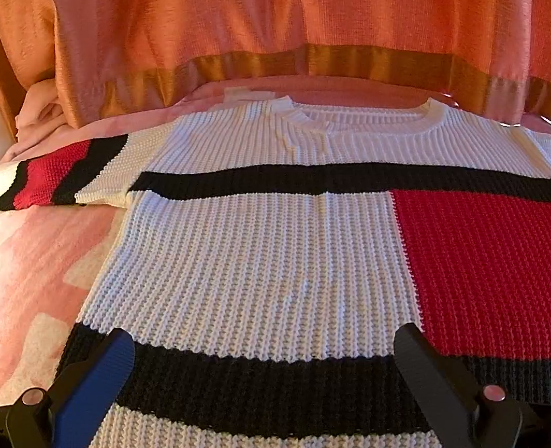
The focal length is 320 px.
1. How far off is the pink bed at (3,269) from the knit sweater at (262,269)? Use inches.
10.7 inches
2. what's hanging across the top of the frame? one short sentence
It's a shiny orange curtain or drape.
3. Is pixel (367,204) nearer to the camera than the knit sweater at (262,269), or the other way round?
the knit sweater at (262,269)
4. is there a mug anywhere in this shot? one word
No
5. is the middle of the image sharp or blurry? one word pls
Sharp
6. Is pixel (241,435) nearer than 3 inches to the camera or not?
no
